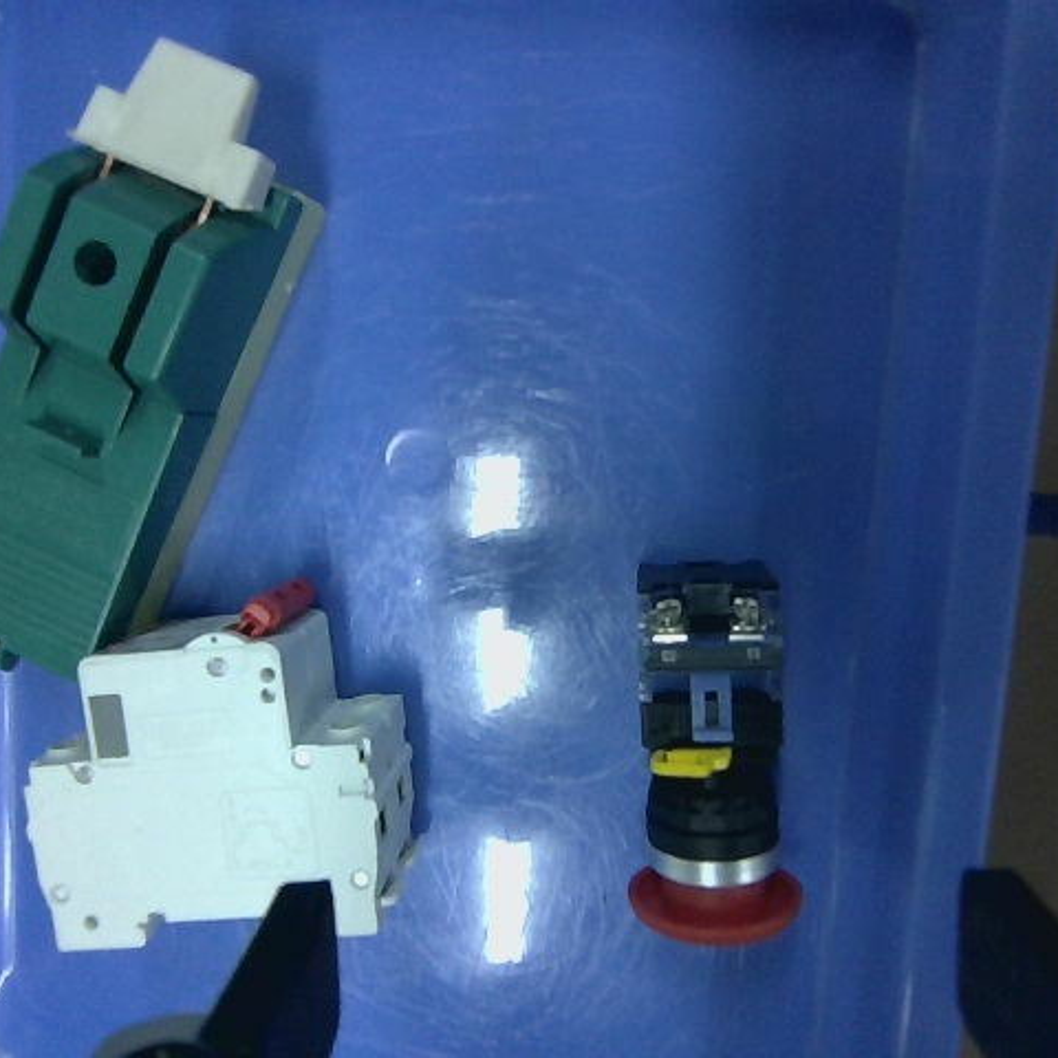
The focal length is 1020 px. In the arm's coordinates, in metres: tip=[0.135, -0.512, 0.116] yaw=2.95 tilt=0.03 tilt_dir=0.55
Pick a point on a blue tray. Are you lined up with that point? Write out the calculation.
Blue tray: at (682, 281)
Spot straight below the gripper: (619, 719)
Gap right in the picture: about 0.016 m
Gap up in the picture: about 0.104 m
Picture right, in the arm's axes = (cos(yaw), sin(yaw)) = (cos(2.95), sin(2.95)) = (-0.982, 0.190)
Picture up, in the arm's axes = (-sin(yaw), cos(yaw)) = (-0.190, -0.982)
Move = gap right * picture right + gap up * picture up = 0.016 * (-0.982, 0.190) + 0.104 * (-0.190, -0.982) = (-0.035, -0.099) m
Goal = tip + move = (0.135, -0.512) + (-0.035, -0.099) = (0.100, -0.611) m
Distance to move = sqrt((-0.035)^2 + (-0.099)^2) = 0.105 m
Lined up (within 0.02 m)? 0.105 >= 0.02, so no
